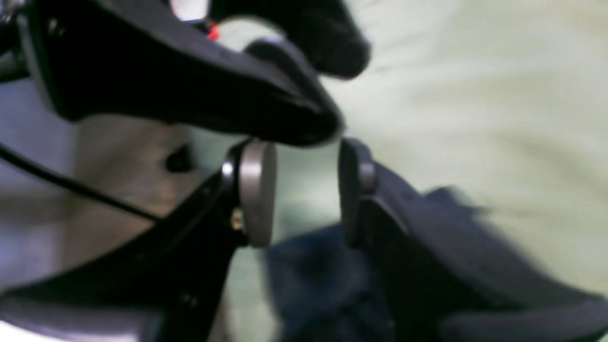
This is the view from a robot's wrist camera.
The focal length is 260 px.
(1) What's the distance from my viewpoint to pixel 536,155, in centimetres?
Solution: The camera is 22.4 centimetres from pixel 536,155.
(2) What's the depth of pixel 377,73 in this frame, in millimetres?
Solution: 304 millimetres or so.
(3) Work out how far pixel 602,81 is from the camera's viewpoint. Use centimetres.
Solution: That's 23.5 centimetres.
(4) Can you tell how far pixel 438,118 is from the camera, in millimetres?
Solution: Pixel 438,118 sits about 261 millimetres away.
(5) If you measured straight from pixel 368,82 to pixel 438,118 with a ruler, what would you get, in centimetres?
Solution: They're about 8.9 centimetres apart.
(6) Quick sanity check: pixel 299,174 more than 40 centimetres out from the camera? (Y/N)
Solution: N
